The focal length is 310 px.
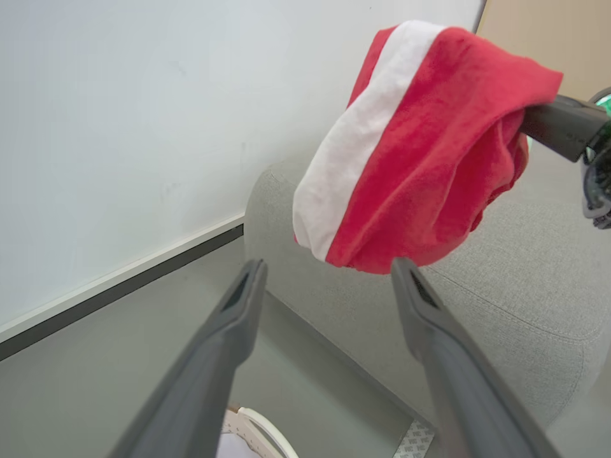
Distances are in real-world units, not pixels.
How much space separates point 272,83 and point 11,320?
2.288 feet

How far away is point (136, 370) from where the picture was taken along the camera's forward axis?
566 mm

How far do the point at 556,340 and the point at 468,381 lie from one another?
356 millimetres

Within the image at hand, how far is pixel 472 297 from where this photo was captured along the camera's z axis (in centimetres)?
34.7

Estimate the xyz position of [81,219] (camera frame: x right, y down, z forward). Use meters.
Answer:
(-0.401, -0.017, 0.567)

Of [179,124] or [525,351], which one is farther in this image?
[179,124]

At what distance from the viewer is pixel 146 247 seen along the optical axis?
2.273ft

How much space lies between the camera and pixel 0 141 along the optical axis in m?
0.44

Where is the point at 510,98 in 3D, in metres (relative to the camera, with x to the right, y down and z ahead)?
(0.110, -0.071, 0.161)

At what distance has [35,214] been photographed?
510 millimetres

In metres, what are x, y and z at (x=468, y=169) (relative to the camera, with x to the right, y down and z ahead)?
(0.092, -0.034, 0.171)

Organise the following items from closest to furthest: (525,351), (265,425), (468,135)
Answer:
(468,135) < (525,351) < (265,425)

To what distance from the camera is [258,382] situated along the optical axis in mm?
566

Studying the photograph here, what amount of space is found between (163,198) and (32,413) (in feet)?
1.42

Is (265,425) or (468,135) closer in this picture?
(468,135)

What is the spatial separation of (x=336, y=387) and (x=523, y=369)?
0.34 meters

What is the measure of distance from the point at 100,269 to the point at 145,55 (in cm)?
41.4

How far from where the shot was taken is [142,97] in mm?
551

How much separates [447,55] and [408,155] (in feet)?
0.20

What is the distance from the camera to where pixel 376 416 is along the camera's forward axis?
1.733 feet

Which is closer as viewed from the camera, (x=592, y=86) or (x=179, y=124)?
(x=179, y=124)

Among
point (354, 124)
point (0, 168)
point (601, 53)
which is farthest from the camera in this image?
point (601, 53)

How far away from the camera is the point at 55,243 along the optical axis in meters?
0.55
